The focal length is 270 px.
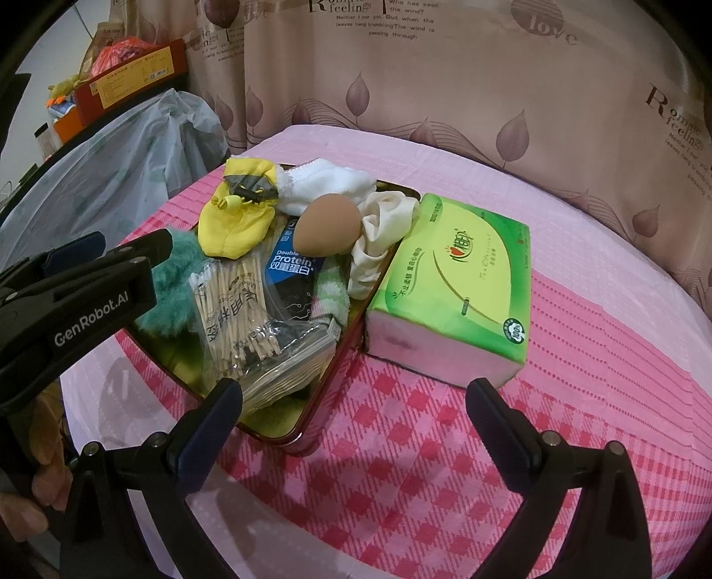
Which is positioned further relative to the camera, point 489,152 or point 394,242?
point 489,152

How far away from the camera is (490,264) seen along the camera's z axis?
6.15 inches

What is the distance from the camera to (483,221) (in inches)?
7.16

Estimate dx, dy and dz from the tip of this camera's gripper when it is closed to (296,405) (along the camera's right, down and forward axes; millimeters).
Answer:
(-31, 15, 0)

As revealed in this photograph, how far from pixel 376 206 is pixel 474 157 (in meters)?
0.313

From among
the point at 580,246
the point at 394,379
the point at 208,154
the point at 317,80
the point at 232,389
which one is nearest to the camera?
the point at 232,389

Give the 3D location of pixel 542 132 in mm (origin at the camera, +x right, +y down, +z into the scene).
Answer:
(274, -250, 271)

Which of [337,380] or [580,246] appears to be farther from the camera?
[580,246]

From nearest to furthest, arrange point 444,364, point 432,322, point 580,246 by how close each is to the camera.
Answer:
point 432,322
point 444,364
point 580,246

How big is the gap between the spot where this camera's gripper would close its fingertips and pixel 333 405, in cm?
4.9

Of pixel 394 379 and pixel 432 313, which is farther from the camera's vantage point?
pixel 394 379

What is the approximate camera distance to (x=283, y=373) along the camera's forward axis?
0.385 feet

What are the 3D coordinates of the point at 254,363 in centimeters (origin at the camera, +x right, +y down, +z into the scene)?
(-4.8, 2.8, 12.2)

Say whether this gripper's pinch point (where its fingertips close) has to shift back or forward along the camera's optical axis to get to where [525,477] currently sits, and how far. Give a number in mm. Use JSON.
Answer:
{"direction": "back", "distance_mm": 76}

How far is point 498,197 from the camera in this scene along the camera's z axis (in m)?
0.314

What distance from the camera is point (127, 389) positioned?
164 millimetres

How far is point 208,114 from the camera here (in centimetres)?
56.8

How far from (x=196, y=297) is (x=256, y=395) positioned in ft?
0.316

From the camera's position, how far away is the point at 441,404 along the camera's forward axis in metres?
0.167

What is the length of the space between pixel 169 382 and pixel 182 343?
0.034m

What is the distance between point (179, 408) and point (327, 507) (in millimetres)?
126

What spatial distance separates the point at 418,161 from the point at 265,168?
0.910ft

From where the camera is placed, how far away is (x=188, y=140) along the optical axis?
1.894 feet

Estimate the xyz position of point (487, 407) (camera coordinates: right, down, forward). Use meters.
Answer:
(0.046, 0.036, 0.083)

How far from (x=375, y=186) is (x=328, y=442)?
8.15 inches

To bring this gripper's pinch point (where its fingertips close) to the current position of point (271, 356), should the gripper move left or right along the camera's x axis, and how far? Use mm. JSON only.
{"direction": "left", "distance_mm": 40}

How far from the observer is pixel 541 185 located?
0.329 metres
